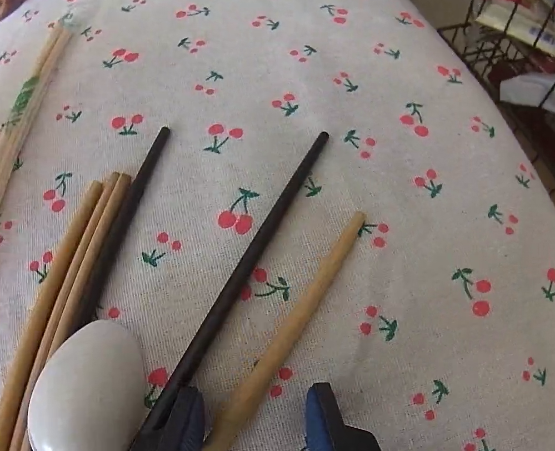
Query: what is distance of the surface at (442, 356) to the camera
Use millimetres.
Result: 123 millimetres
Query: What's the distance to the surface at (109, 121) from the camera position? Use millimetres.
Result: 164 millimetres
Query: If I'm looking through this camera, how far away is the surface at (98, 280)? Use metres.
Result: 0.133 metres
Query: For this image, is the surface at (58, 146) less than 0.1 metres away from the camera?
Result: no
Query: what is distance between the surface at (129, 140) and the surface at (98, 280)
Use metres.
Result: 0.061 metres
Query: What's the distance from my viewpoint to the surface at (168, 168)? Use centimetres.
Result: 15.4 centimetres
